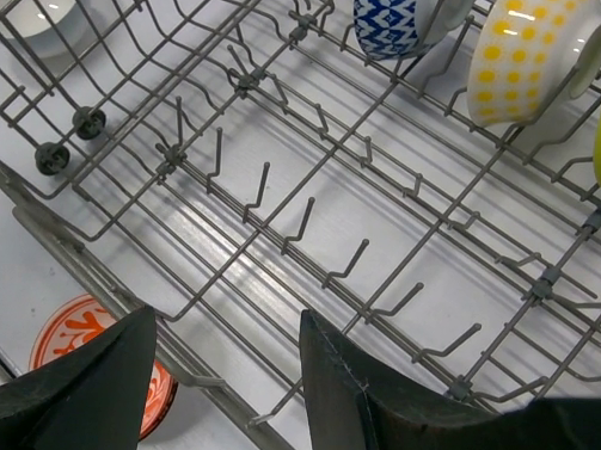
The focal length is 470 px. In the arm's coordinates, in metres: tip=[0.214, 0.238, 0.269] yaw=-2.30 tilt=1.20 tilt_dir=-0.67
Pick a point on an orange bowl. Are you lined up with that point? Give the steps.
Orange bowl: pixel (69, 326)
Going straight down, the gripper lands at: (284, 378)
Error right in the image: about -0.164 m
Error up in the image: about 0.038 m
Image right, in the arm's axes = (cos(yaw), sin(yaw)) = (cos(-2.30), sin(-2.30)) = (-0.666, -0.746)
Image up, in the arm's axes = (-sin(yaw), cos(yaw)) = (0.746, -0.666)
Move = error right * image right + error up * image up = -0.164 * (-0.666, -0.746) + 0.038 * (0.746, -0.666) = (0.138, 0.097) m
Goal = tip + move = (0.214, 0.238) + (0.138, 0.097) = (0.352, 0.335) m
Distance to move = sqrt(0.138^2 + 0.097^2) = 0.169 m
Lined up (within 0.02 m)? 0.169 >= 0.02, so no
